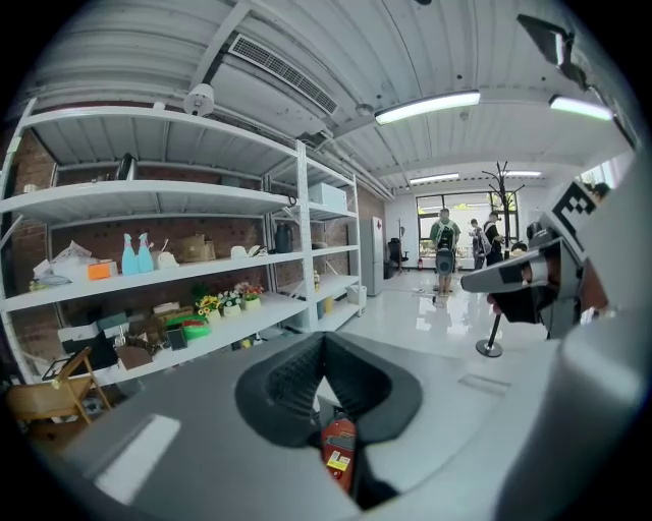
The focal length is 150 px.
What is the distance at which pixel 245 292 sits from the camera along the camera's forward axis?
1088 mm

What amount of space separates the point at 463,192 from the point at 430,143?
125.58 inches

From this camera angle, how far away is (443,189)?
413.2cm

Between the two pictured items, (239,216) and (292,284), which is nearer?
(239,216)

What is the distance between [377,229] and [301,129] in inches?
80.06

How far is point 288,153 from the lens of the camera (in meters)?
1.01

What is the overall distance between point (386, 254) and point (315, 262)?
11.970 ft

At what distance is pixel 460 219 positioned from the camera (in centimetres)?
404.4

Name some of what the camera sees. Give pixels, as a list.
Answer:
- red vacuum (338, 453)

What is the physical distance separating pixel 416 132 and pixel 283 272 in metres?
3.06

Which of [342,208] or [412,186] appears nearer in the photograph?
[342,208]

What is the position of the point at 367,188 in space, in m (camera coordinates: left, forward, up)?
(-1.103, 3.814, 2.028)

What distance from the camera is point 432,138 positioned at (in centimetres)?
196.5

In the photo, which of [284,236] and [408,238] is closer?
[284,236]

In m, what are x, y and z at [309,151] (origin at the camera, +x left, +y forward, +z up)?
(0.248, 1.962, 1.669)

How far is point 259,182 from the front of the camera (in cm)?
147.4

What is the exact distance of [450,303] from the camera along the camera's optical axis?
6.921 ft

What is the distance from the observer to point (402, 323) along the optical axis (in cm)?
181.7
